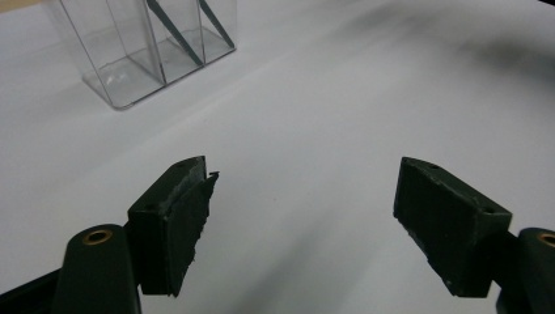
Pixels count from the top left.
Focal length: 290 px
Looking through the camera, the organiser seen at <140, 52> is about 8in away.
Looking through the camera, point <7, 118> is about 8in away.
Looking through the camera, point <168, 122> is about 8in away.
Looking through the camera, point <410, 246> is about 7in away.
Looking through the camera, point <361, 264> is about 6in away.
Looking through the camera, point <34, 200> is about 7in away.
